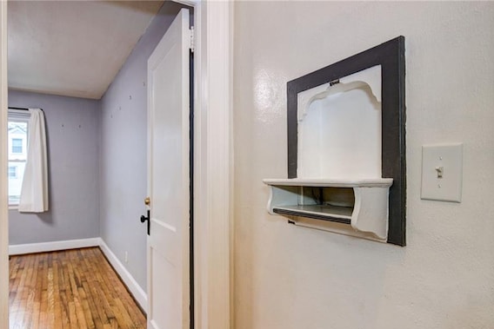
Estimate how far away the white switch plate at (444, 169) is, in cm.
58.6
